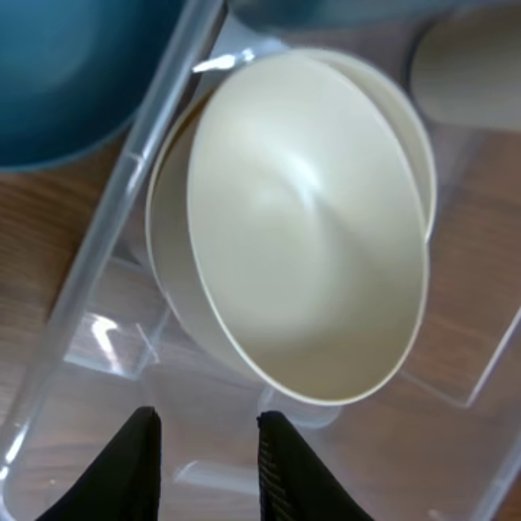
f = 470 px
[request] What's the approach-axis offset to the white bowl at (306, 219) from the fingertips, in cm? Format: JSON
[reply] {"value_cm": 20.4}
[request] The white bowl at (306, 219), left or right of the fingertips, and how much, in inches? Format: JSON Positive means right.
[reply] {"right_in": 2.3}
